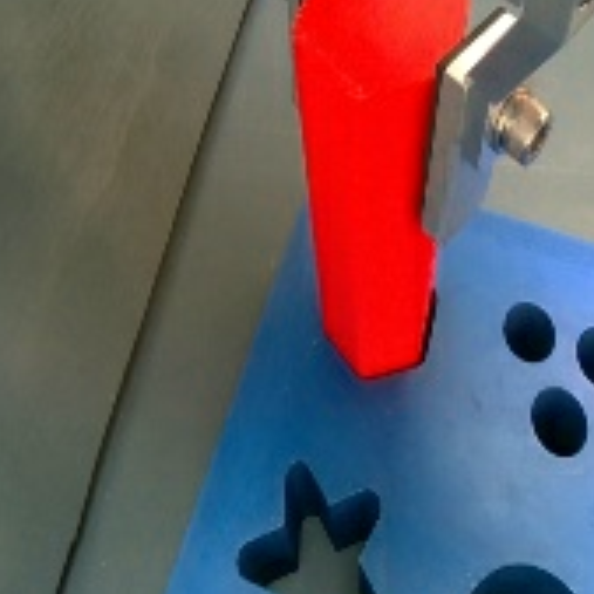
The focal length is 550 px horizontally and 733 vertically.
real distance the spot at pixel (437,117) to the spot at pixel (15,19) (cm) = 21.2
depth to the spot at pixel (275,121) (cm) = 31.6
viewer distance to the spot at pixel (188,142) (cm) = 30.0
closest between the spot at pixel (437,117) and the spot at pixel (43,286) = spot at pixel (437,117)
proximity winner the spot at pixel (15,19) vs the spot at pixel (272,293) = spot at pixel (272,293)
